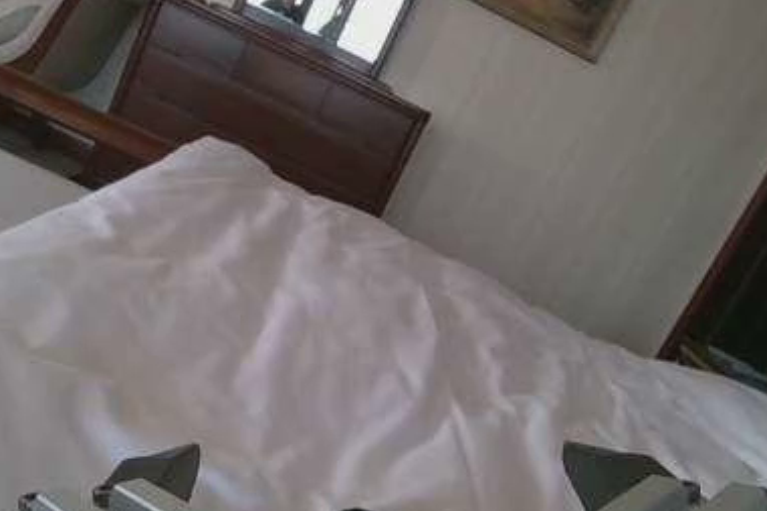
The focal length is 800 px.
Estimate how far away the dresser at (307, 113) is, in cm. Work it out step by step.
Actual size ≈ 112.4 cm
Opposite edges: (132, 51), (411, 151)
Size in pixels = √((411 − 132)² + (151 − 51)²) = 296 px
Distance = focal length × actual size ÷ size in pixels = 800 × 112.4 ÷ 296 = 303.8 cm
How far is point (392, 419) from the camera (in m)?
0.727
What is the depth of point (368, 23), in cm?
340.5
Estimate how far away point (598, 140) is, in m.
3.548
